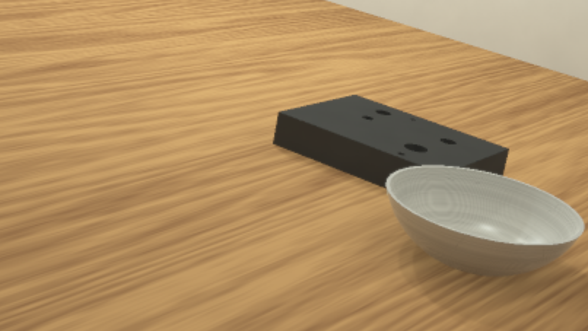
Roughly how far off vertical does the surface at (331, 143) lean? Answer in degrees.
0

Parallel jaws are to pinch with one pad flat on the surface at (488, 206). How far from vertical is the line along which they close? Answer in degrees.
50

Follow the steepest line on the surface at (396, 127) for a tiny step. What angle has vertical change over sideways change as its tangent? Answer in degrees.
0

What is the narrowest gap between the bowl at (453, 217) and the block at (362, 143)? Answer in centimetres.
2.2

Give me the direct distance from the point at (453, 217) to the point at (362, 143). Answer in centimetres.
12.6

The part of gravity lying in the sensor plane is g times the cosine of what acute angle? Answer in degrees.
19

